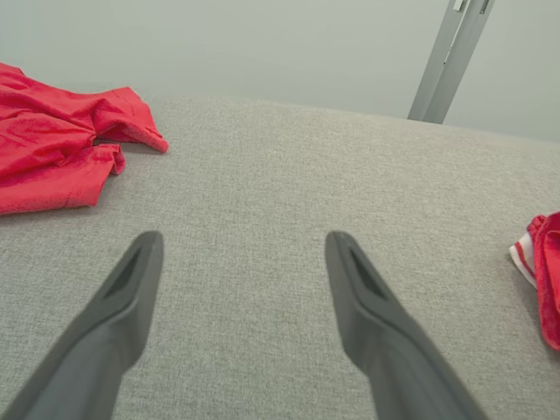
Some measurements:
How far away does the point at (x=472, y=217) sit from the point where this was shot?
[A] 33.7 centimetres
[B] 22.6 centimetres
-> A
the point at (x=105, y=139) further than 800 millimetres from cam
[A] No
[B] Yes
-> A
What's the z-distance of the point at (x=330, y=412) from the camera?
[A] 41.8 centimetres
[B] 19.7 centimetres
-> B
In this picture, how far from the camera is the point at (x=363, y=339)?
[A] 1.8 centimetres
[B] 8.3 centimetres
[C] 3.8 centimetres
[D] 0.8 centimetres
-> B
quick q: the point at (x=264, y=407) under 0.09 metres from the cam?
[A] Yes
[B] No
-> B
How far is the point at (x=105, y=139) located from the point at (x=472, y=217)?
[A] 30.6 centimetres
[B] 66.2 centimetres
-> A
